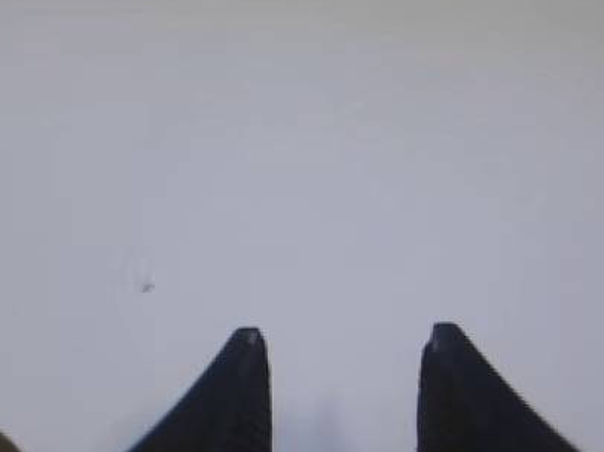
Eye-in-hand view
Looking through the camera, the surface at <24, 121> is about 43.1cm away.
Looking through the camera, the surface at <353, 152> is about 41.1cm away.
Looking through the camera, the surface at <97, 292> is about 37.0cm away.
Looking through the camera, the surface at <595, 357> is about 34.1cm away.
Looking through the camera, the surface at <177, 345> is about 35.3cm away.
